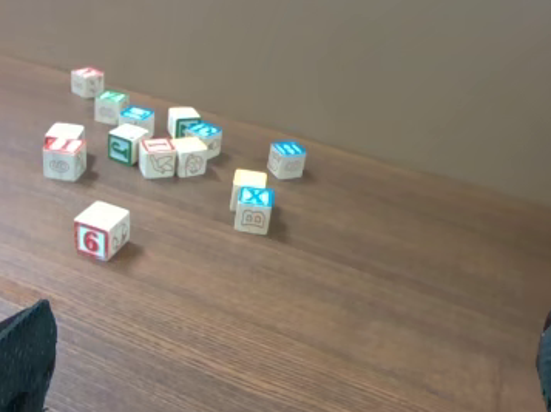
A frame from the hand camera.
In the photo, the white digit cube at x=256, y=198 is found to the left of the gripper.
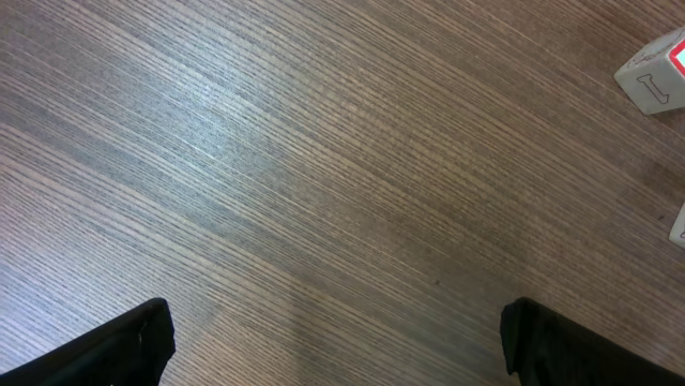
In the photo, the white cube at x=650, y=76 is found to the right of the gripper.
